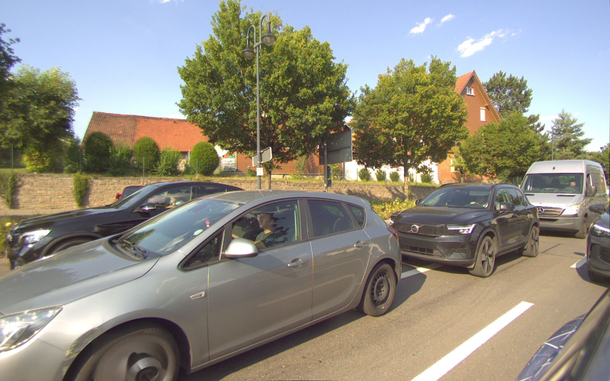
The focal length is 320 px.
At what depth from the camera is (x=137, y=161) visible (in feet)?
70.1

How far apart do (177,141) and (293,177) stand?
19.0 meters

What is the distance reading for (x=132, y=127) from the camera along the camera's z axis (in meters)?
38.5

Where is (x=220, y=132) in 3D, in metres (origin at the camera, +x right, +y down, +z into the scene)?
(-3.39, -2.23, 13.37)

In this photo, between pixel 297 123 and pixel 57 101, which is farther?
pixel 57 101

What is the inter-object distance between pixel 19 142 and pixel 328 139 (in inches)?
846

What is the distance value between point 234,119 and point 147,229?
9.87 meters

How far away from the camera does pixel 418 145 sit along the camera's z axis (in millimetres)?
18462

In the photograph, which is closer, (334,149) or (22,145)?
(334,149)

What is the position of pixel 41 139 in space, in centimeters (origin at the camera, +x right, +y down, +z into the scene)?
(-1584, -278, 1927)

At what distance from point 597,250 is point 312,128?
9.21 metres

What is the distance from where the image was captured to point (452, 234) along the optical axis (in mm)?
5303

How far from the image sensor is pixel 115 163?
2025 centimetres

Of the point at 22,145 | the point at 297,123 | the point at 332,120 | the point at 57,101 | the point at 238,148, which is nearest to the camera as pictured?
the point at 297,123

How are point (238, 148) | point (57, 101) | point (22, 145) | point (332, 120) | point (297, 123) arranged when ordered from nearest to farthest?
point (297, 123) < point (332, 120) < point (238, 148) < point (57, 101) < point (22, 145)

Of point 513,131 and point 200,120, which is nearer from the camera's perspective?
point 200,120

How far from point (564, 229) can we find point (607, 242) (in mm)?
6521

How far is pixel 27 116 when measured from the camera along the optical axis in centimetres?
1670

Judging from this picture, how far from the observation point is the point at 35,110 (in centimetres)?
1912

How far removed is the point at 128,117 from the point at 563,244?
44.6 metres

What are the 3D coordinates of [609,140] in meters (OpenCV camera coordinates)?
(37.53, -5.41, 38.31)

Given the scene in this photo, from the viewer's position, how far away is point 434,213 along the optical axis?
221 inches

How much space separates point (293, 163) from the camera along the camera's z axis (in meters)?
27.9
